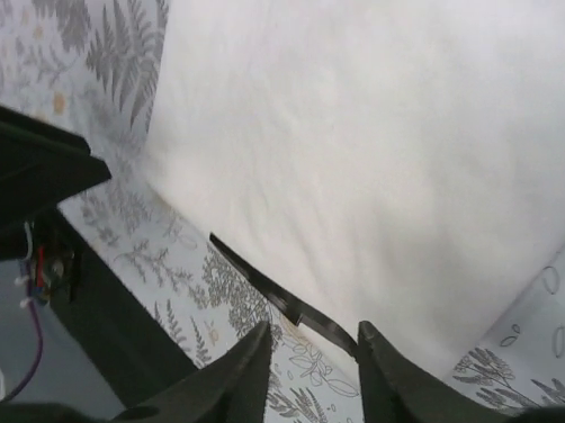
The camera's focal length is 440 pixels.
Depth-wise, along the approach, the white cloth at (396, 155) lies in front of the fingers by 8 centimeters.
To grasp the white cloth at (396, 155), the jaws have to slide right.
